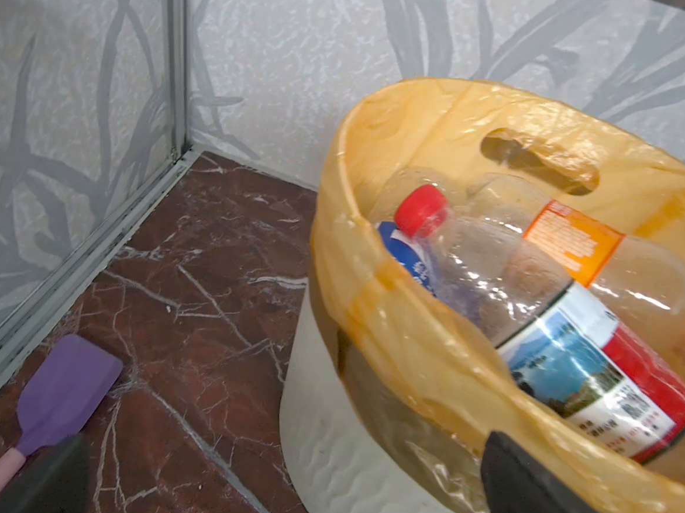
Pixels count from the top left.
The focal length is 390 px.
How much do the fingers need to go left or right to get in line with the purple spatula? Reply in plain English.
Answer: Should be 199 mm to the left.
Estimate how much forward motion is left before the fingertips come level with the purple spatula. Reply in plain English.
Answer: Around 221 mm forward.
